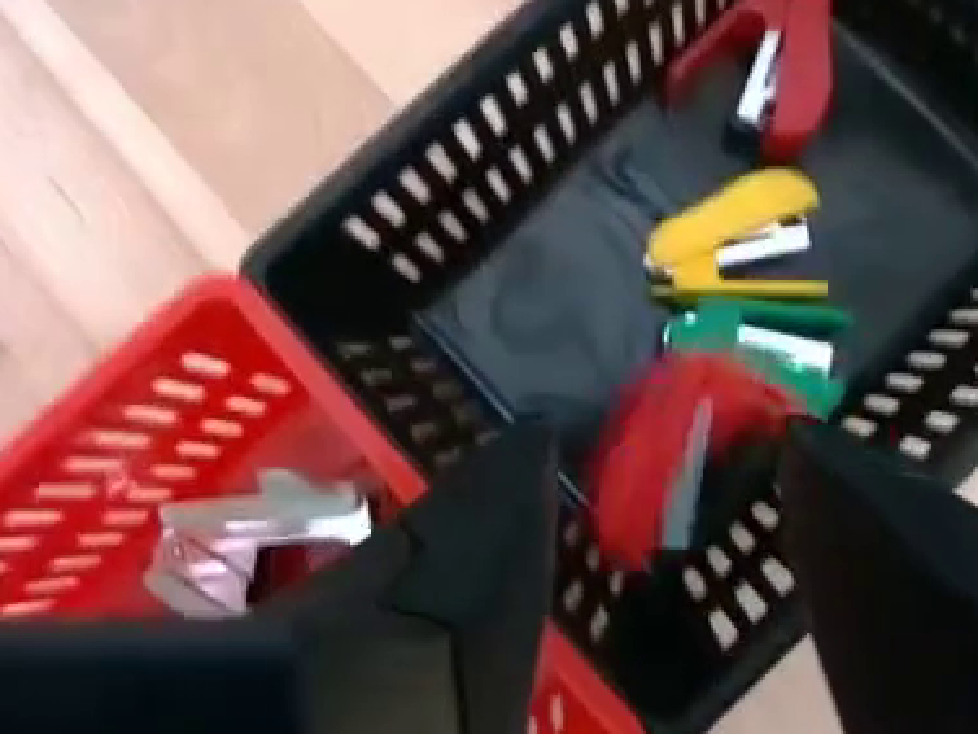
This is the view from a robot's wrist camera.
[request] Does the hand show up to the right of the yellow stapler in the frame? Answer yes or no.
[reply] No.
[request] Determine whether a 10 cm forward translation of the gripper leaves the fingertips short of the point level with the yellow stapler. Answer yes or no.
[reply] No.
